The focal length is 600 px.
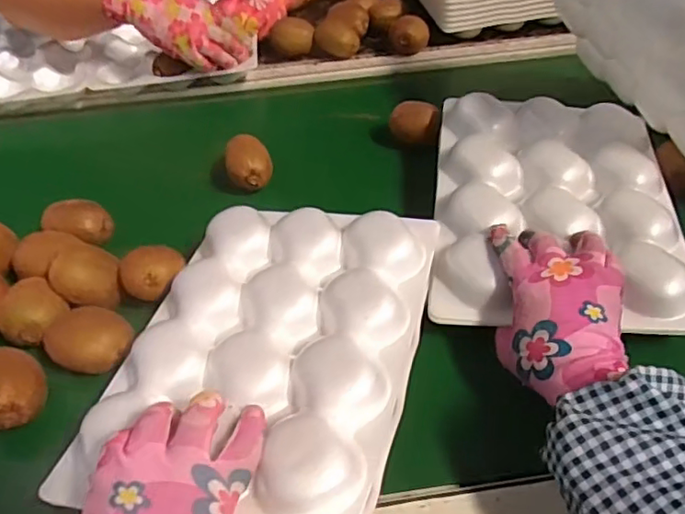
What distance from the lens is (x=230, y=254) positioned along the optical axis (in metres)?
0.535

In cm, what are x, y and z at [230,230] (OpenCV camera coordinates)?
(-9.9, -2.3, 54.8)

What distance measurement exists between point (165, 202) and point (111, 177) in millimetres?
87

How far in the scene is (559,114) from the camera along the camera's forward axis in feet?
1.995

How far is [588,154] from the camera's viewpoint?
602 mm

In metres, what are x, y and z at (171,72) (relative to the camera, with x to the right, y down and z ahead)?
(-0.222, -0.242, 0.822)

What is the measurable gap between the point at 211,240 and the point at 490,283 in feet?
0.816

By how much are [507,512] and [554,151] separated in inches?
13.39

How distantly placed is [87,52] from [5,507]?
2.186 feet

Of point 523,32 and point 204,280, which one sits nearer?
point 204,280

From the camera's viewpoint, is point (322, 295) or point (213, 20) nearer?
point (322, 295)

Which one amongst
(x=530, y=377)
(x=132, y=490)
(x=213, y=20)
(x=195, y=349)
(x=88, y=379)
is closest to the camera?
(x=132, y=490)

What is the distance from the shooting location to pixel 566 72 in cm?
77.7

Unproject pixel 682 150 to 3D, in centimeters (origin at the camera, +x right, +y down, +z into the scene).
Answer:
(32.9, -10.3, 56.5)

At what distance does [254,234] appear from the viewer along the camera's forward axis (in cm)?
54.2

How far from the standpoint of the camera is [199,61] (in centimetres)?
79.6

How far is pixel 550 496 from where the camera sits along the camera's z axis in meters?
0.376

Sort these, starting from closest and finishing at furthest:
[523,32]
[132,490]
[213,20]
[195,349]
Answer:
[132,490] → [195,349] → [213,20] → [523,32]

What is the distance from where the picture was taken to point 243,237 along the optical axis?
0.541 meters

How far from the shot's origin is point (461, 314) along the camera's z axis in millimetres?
474

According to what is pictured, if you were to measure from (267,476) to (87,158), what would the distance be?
0.750 metres

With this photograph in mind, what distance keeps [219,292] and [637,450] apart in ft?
1.064

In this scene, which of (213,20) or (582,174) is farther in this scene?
(213,20)
